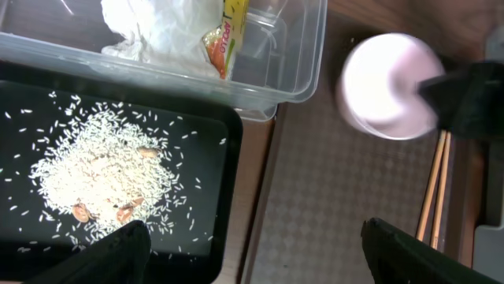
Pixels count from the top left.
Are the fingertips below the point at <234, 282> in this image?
no
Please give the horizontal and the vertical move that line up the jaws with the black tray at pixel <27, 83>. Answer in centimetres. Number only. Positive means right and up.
-23.7, 1.1
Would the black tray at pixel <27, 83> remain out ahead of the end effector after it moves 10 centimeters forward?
yes
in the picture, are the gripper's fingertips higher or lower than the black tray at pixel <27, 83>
lower
